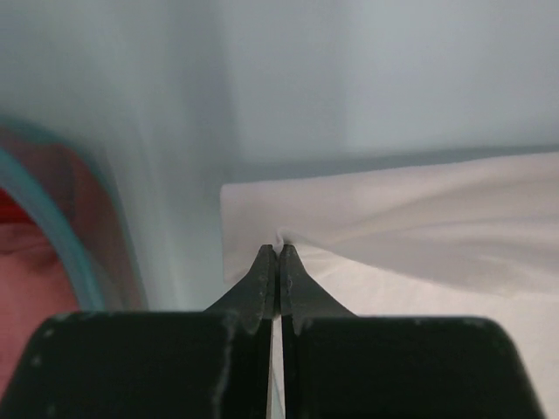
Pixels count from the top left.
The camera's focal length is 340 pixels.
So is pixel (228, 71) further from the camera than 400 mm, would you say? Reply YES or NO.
NO

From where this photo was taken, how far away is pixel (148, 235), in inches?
7.8

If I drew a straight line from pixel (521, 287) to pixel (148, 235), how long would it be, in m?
0.221

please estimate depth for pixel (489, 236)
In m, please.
0.186

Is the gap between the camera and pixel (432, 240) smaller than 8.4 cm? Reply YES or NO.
NO

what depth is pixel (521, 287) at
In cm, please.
19.6

